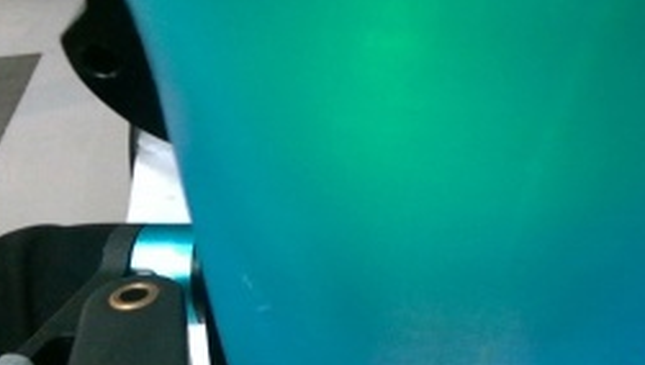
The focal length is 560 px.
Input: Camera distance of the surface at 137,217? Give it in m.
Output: Somewhere near 0.302 m.
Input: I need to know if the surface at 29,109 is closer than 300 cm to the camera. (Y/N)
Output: Y
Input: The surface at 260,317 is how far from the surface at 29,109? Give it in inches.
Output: Straight line: 57.8 in.
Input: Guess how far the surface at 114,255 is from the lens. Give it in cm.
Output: The surface at 114,255 sits about 9.0 cm away.
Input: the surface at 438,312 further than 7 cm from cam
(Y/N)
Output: N
